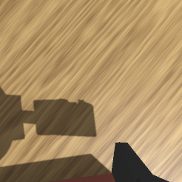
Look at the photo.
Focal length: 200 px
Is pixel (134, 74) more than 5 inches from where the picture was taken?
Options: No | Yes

Yes

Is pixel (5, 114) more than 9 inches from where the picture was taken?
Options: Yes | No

No

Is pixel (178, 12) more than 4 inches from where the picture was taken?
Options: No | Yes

Yes

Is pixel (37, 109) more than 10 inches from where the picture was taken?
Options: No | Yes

No

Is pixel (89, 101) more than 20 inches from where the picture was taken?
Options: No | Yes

No

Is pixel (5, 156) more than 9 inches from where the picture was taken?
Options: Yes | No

No

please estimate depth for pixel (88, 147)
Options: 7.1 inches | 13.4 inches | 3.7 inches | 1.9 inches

7.1 inches

